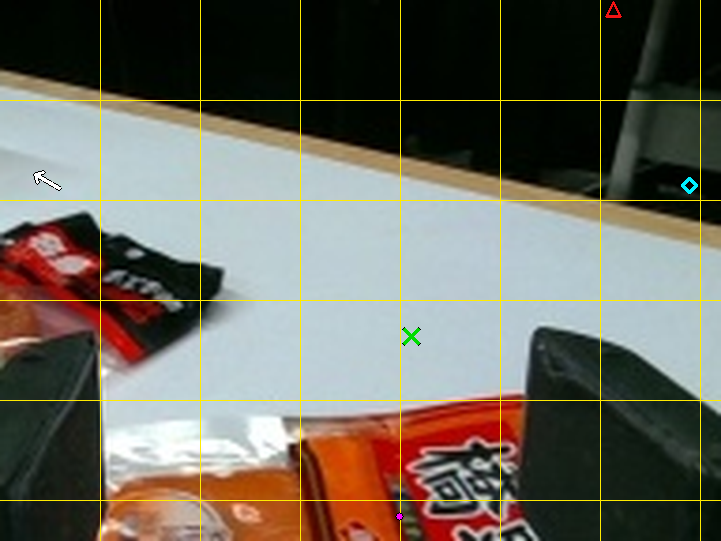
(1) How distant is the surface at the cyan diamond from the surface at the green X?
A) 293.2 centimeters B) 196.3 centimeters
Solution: B) 196.3 centimeters
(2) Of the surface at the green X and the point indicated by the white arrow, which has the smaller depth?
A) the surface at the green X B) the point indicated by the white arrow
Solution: A) the surface at the green X
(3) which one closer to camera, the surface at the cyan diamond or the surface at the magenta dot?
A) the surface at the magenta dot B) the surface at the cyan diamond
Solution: A) the surface at the magenta dot
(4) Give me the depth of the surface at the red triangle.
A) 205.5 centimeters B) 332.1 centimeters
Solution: A) 205.5 centimeters
